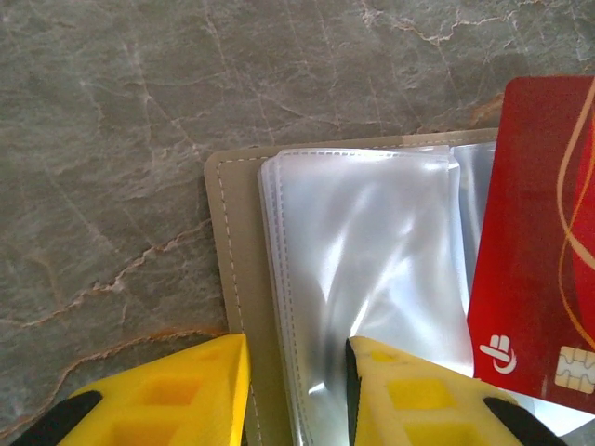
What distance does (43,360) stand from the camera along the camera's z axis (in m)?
0.082

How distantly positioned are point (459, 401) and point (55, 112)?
4.12 inches

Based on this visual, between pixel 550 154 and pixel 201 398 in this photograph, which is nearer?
pixel 201 398

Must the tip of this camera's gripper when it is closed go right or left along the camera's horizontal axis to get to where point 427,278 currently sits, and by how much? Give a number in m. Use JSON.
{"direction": "right", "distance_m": 0.037}

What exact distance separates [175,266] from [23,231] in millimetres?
34

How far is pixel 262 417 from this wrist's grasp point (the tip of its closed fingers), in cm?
1.8

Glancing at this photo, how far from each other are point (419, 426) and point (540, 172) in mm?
73

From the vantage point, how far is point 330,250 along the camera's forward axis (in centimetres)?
9.2

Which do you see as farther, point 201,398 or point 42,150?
point 42,150

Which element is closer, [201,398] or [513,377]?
[201,398]

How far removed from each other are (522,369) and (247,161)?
94 mm

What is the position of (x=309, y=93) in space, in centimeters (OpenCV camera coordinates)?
(0.5, -3.8, 10.7)

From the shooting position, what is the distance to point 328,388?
91mm

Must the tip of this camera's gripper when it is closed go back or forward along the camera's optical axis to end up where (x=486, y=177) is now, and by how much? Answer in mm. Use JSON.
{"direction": "forward", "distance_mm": 23}

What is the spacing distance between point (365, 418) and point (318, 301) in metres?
0.030

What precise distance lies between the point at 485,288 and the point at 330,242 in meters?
0.048

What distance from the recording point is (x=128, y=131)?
91 millimetres

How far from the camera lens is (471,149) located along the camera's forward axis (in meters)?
0.118

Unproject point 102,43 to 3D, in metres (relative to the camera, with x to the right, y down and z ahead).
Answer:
(-0.047, -0.045, 0.090)

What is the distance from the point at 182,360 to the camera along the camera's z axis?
7.9cm

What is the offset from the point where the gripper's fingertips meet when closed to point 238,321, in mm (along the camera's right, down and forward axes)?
(-15, -9, 2)

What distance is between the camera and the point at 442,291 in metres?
0.104

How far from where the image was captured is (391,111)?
0.381 feet

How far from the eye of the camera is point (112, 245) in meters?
0.088

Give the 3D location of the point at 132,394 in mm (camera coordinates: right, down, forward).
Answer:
(-29, 31, 66)
